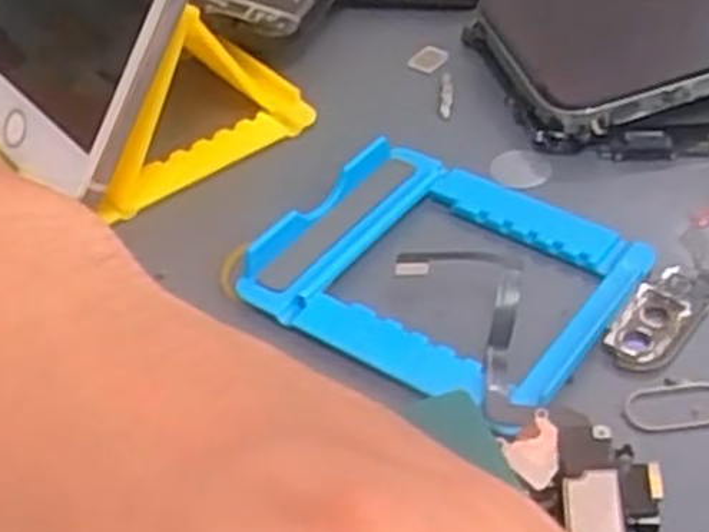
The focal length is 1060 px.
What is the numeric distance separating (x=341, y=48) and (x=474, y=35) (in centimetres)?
4.4

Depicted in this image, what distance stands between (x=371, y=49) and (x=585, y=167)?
0.297ft

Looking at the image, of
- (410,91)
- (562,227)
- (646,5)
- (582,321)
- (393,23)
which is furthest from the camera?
(646,5)

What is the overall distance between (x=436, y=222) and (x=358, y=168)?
0.084 ft

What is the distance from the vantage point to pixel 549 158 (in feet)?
0.97

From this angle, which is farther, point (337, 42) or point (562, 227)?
point (337, 42)

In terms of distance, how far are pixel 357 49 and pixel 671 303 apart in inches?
5.81

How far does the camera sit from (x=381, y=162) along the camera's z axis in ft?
0.95

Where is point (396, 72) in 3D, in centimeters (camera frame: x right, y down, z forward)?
(1.3, -6.1, 33.4)

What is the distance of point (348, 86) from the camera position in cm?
33.1

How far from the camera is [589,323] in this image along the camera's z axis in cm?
24.5

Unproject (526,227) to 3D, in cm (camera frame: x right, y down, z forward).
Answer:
(4.4, -1.0, 27.0)

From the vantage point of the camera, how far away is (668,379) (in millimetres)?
234

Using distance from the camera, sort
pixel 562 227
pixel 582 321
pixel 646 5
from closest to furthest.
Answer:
pixel 582 321 < pixel 562 227 < pixel 646 5

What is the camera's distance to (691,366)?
236mm

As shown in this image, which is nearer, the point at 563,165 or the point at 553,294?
the point at 553,294

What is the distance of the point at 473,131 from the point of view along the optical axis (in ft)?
1.00

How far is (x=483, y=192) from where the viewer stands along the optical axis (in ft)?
0.92

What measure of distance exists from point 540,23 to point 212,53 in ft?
1.05

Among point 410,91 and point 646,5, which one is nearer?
point 410,91

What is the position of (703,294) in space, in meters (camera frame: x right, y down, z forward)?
(0.085, 0.007, 0.252)

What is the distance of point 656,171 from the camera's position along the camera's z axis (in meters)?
0.29

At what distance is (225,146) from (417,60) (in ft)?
0.22
